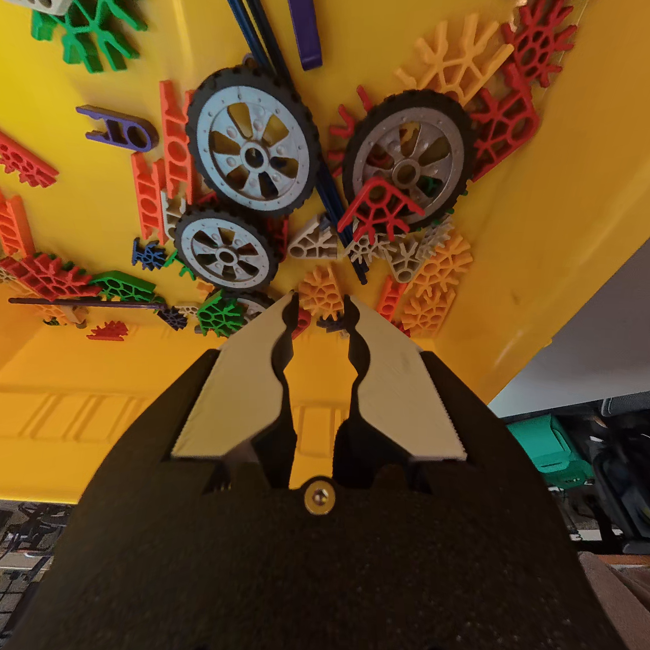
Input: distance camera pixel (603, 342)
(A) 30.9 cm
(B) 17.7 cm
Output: B
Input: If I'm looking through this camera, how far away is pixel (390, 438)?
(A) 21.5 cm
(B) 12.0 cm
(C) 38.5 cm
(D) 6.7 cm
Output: D
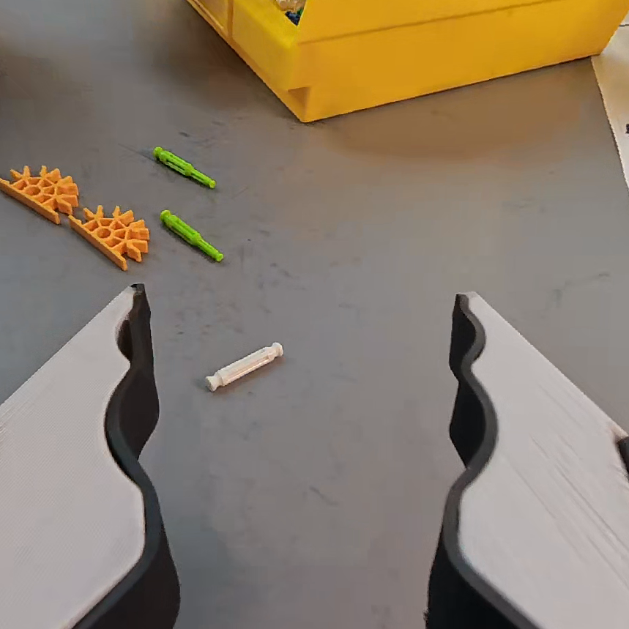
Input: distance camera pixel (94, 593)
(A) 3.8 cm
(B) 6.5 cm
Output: B
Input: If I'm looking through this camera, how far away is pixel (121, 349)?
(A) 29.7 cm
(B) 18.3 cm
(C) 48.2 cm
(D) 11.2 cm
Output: D
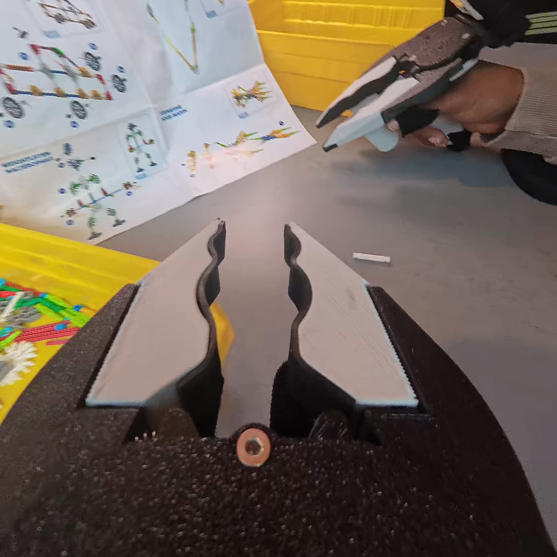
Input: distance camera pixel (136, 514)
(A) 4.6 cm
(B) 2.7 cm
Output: A
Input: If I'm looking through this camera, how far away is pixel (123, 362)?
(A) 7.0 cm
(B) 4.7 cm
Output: A
